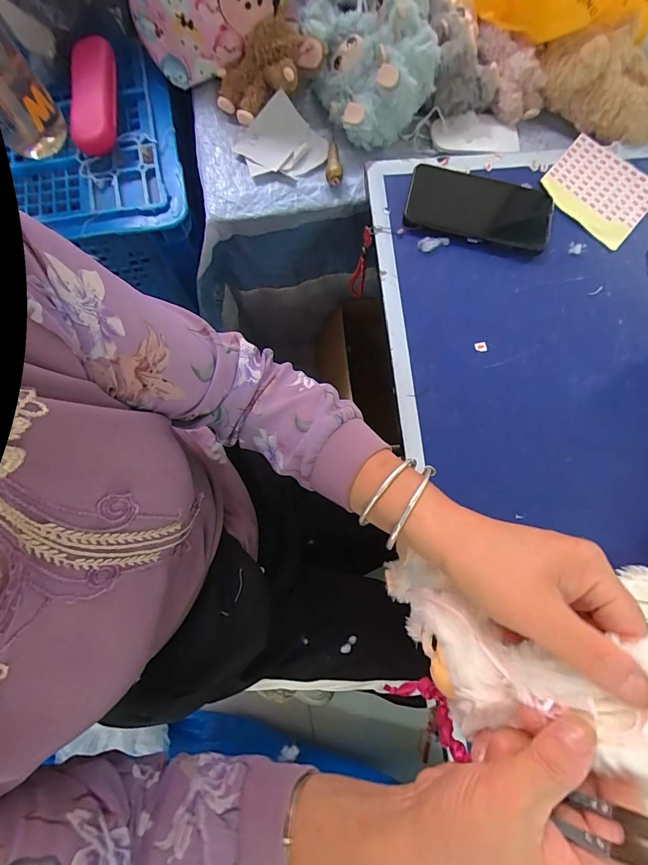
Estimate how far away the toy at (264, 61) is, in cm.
46.9
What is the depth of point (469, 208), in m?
0.445
